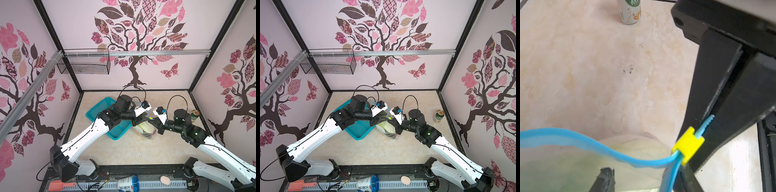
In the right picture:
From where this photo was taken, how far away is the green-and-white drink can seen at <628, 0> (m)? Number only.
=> 0.480
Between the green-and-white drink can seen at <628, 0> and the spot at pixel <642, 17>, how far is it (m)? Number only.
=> 0.094
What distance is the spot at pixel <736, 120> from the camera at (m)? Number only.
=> 0.096
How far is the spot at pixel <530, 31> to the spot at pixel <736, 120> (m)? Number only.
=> 0.626
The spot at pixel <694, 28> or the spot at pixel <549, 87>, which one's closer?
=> spot at pixel <694, 28>
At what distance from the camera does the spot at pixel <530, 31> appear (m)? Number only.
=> 0.552
